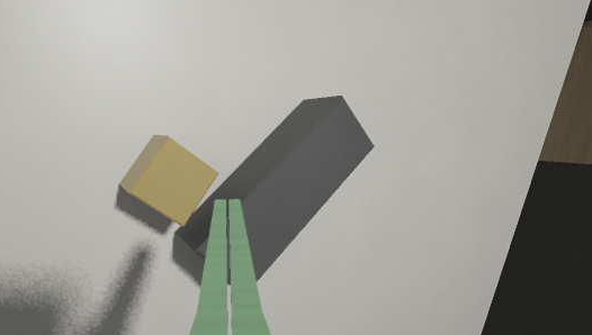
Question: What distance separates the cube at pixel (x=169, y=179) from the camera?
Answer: It's 15.3 cm away.

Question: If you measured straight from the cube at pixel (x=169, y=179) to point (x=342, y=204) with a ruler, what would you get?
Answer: They're about 13.1 cm apart.

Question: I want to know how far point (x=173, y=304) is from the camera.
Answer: Roughly 19.1 cm from the viewpoint.

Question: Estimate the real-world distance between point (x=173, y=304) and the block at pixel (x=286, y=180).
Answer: Close to 9.3 cm.

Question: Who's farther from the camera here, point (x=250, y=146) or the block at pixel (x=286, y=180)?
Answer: Point (x=250, y=146) is farther.

